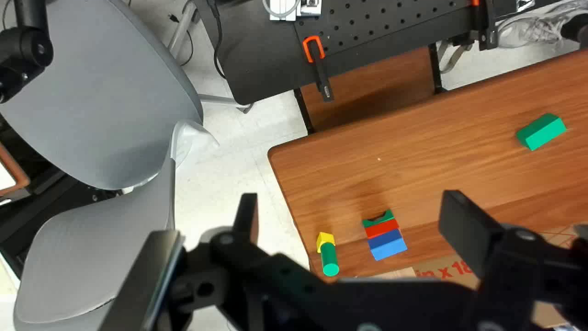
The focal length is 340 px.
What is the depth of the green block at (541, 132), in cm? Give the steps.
True size: about 4.2 cm
Edge pixels: (534, 121), (547, 141)
Size in pixels = sqrt((547 - 534)^2 + (141 - 121)^2) = 24 px
Distance = focal length * true size / size in pixels = 340 * 4.2 / 24 = 59.5 cm
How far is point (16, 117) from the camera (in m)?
0.92
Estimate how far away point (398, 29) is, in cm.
55.7
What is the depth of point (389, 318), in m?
0.08
